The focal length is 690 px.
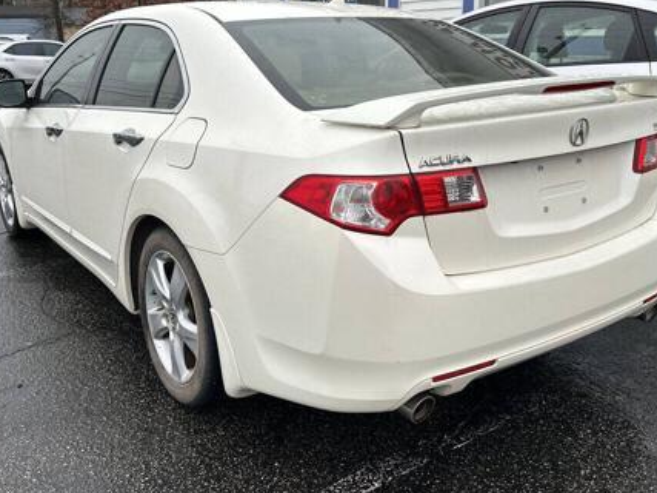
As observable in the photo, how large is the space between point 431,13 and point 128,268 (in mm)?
7899

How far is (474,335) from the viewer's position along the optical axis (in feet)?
6.65

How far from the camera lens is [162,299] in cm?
279

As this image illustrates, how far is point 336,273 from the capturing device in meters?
1.91

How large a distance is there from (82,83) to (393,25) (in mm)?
1652

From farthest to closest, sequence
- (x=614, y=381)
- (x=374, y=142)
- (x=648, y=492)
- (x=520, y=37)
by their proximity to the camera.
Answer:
(x=520, y=37) > (x=614, y=381) > (x=648, y=492) > (x=374, y=142)

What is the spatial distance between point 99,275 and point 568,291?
219 centimetres

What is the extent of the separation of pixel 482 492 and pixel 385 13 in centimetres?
212

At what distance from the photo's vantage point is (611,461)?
8.00 ft

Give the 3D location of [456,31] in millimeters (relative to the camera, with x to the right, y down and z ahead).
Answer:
(610, -1026, 3255)

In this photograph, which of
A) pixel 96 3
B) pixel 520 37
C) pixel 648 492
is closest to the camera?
pixel 648 492

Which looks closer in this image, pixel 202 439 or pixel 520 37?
pixel 202 439

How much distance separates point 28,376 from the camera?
308 centimetres

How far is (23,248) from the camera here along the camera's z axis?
4913mm

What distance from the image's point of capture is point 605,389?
9.55ft

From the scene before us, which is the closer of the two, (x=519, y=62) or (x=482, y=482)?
(x=482, y=482)

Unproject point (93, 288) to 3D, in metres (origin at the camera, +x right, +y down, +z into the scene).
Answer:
(-1.40, 0.25, 4.13)

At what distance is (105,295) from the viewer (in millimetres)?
4021

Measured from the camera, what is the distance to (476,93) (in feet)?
6.90

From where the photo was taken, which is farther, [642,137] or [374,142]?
[642,137]

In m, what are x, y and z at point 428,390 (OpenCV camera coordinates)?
(0.29, 0.41, 2.03)

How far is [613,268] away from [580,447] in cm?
67

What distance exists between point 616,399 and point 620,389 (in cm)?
10
